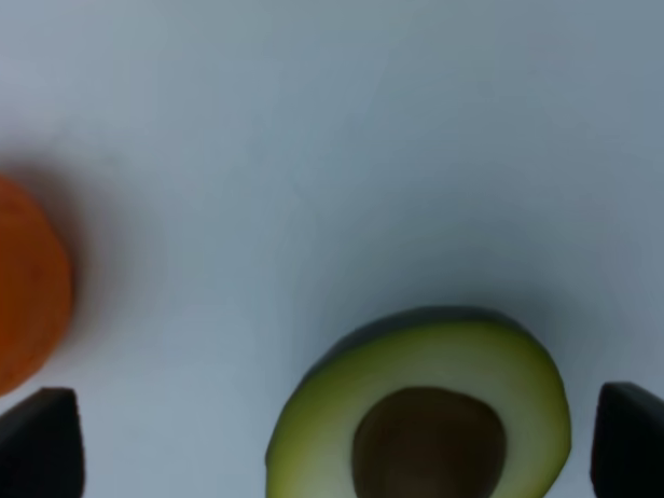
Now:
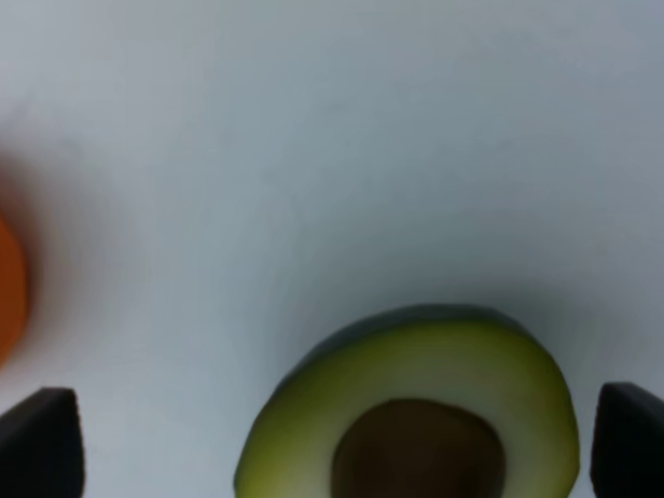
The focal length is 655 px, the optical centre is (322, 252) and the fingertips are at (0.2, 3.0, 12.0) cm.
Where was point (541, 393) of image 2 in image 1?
[538, 386]
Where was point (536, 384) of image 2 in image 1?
[534, 377]
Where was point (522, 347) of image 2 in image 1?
[522, 346]
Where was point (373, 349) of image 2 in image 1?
[390, 347]
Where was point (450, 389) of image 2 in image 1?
[458, 380]
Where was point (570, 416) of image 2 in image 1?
[563, 403]
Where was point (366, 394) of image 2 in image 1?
[384, 386]
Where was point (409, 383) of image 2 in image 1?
[422, 375]
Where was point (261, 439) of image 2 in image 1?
[290, 421]
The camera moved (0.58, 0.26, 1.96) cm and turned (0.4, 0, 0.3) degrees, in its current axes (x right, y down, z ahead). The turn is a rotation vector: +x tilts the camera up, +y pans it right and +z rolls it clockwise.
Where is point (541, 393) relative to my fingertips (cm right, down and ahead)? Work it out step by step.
Match in image 1: (538, 386)
Lens distortion: small
Corrected for the turn = (538, 386) rotated by (-0.4, 0, -0.3) degrees = (539, 390)
Parallax in y = 390 − 393 = -3 px, too small to triangulate
Depth ≈ 13.9 cm
Right of the camera = (x − centre x) × depth / focal length = (541 − 322) × 13.9 / 655 = 4.6 cm
Down from the camera = (y − centre y) × depth / focal length = (393 − 252) × 13.9 / 655 = 3.0 cm
Offset = (right, down, depth) − fingertips = (4.6, 3.0, 13.9) − (0.2, 3.0, 12.0) = (4.4, 0.0, 1.9) cm
Between the fingers? no
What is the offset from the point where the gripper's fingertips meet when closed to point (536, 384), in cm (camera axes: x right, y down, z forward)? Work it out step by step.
Match in image 1: (534, 377)
Lens distortion: small
Corrected for the turn = (534, 377) rotated by (-0.4, 0, -0.3) degrees = (535, 381)
Parallax in y = 381 − 384 = -3 px, too small to triangulate
Depth ≈ 13.9 cm
Right of the camera = (x − centre x) × depth / focal length = (536 − 322) × 13.9 / 655 = 4.5 cm
Down from the camera = (y − centre y) × depth / focal length = (384 − 252) × 13.9 / 655 = 2.8 cm
Offset = (right, down, depth) − fingertips = (4.5, 2.8, 13.9) − (0.2, 3.0, 12.0) = (4.3, -0.2, 1.9) cm
Between the fingers? no
